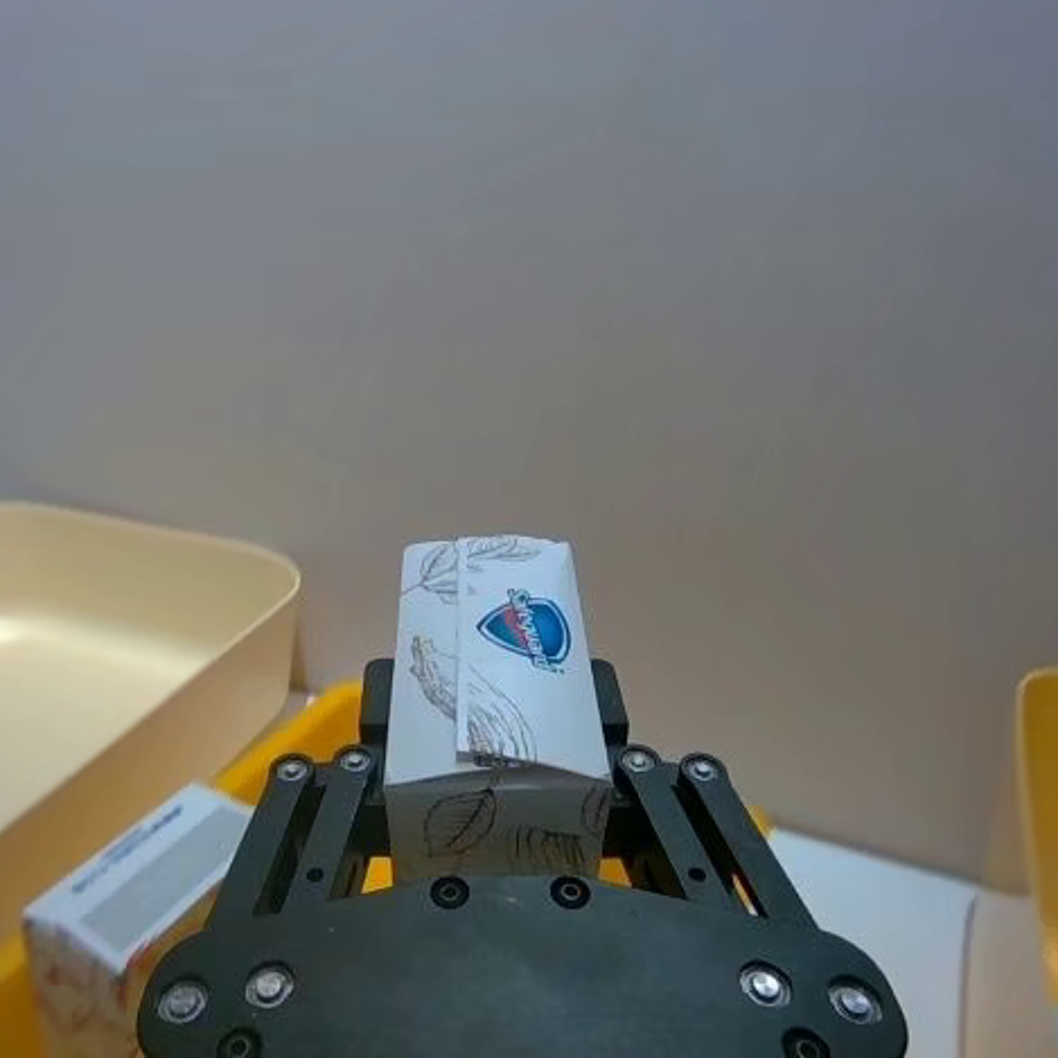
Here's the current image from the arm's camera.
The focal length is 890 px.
Find the true width of the blue shield logo. In inches, please.

0.6 in

